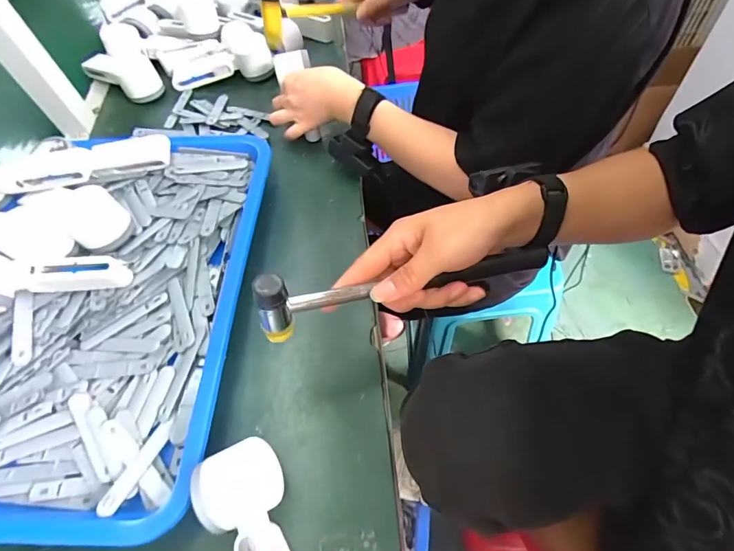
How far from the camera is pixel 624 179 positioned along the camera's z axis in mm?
364

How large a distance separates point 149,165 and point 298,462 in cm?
43.4

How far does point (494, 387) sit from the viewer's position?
27.2cm

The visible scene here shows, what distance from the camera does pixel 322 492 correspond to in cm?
35.2

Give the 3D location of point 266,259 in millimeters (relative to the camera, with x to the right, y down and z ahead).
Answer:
(-114, -18, 475)

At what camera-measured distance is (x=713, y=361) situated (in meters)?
0.29

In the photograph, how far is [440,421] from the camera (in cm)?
25.7

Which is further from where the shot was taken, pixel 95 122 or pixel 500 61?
pixel 95 122

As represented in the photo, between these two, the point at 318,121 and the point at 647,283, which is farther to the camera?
the point at 647,283

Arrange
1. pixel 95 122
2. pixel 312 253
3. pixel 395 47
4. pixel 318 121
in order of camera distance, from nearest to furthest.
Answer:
pixel 312 253 → pixel 318 121 → pixel 95 122 → pixel 395 47

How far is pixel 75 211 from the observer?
47.5cm

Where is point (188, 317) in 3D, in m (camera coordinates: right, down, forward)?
(-0.188, 0.046, 0.443)

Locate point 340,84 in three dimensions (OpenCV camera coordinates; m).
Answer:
(-0.032, -0.239, 0.521)

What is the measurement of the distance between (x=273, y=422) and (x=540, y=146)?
386 millimetres

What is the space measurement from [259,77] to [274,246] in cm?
38.0

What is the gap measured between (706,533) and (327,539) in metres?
0.30

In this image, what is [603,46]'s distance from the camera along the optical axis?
1.139ft

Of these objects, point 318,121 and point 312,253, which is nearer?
point 312,253

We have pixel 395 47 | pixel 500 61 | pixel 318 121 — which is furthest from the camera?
pixel 395 47

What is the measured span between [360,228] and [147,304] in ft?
0.83

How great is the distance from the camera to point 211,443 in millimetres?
381

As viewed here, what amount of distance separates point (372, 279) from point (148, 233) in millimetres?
317

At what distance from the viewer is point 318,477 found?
359 millimetres
